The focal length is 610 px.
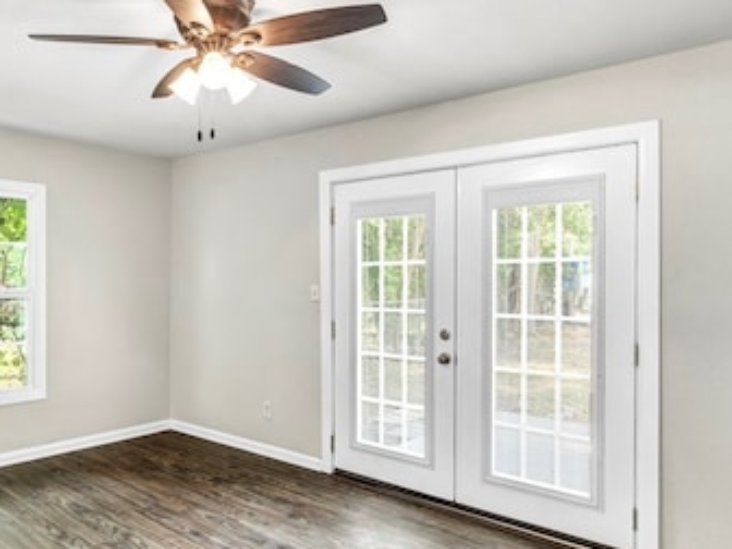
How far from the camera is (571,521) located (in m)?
3.39

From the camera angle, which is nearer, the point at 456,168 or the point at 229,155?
the point at 456,168

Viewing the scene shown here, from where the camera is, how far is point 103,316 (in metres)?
4.66

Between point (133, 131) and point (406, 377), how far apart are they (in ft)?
8.32

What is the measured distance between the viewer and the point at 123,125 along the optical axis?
3941 millimetres

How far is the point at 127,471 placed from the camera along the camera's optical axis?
400cm

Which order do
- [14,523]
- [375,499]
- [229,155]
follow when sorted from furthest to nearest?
1. [229,155]
2. [375,499]
3. [14,523]

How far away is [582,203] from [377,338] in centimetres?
144

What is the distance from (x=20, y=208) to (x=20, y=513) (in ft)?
7.22

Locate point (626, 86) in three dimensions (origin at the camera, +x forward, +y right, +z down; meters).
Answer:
(3.29, 1.21, -0.91)

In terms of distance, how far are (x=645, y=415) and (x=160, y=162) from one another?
158 inches

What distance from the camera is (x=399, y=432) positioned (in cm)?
396

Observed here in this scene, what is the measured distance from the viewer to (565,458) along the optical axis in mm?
3422

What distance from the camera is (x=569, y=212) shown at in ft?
11.2

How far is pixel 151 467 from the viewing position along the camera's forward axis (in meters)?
4.13

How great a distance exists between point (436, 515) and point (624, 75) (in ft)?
8.25

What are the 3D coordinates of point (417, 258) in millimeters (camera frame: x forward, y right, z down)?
(3897, 279, -97)

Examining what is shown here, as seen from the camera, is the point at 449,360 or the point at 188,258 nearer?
the point at 449,360

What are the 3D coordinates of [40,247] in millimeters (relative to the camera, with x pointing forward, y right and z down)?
(4189, -2452, -210)

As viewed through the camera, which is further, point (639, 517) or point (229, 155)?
point (229, 155)

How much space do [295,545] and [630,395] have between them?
5.92ft

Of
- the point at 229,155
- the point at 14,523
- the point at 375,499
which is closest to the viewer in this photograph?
the point at 14,523

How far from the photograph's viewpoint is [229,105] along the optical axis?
146 inches
